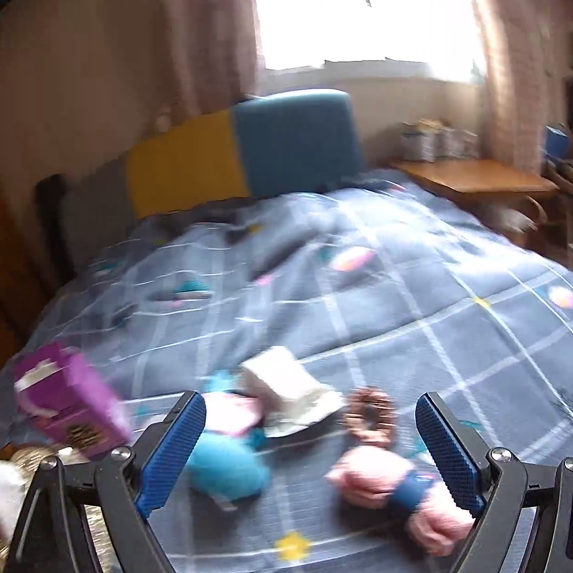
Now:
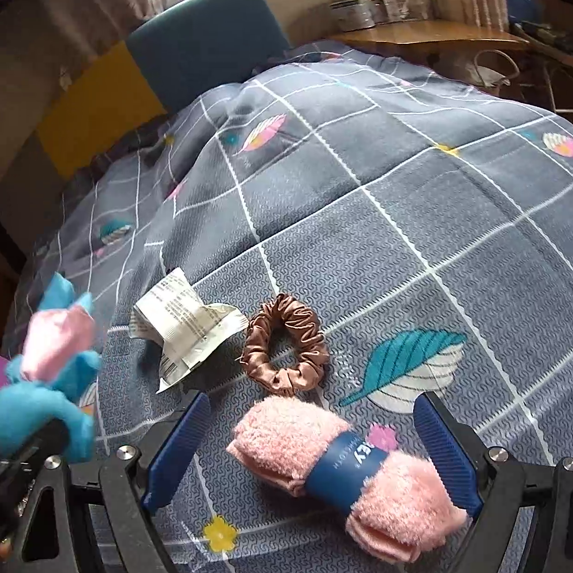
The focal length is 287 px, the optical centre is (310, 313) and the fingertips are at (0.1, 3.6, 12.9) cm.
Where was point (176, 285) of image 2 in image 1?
[289, 361]
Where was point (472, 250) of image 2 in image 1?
[488, 374]
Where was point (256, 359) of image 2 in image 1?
[358, 422]
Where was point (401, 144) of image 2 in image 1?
[450, 292]
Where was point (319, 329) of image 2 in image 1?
[393, 411]
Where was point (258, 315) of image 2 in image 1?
[357, 395]
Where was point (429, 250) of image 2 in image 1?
[462, 371]
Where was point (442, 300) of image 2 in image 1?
[467, 403]
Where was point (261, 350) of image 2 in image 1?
[359, 417]
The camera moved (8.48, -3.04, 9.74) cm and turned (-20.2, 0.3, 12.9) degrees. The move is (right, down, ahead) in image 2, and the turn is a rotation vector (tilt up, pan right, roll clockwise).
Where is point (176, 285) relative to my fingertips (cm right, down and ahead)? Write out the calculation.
Match in image 1: (289, 361)
Lens distortion: too large to triangulate
Depth by eye ≈ 22.1 cm
Right of the camera ≈ -11.2 cm
Down from the camera ≈ -2.4 cm
From the fingertips = (right, down, depth) − fingertips = (-11.2, -2.4, 22.1) − (0.1, 3.6, 12.9) = (-11.3, -6.0, 9.2) cm
Would the fingertips close on that exact spot? no
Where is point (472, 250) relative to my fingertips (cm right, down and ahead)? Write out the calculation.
Match in image 1: (488, 374)
Lens distortion: too large to triangulate
Depth by eye ≈ 18.0 cm
Right of the camera ≈ 11.7 cm
Down from the camera ≈ -4.5 cm
From the fingertips = (right, down, depth) − fingertips = (11.7, -4.5, 18.0) − (0.1, 3.6, 12.9) = (11.6, -8.1, 5.1) cm
Would the fingertips close on that exact spot? no
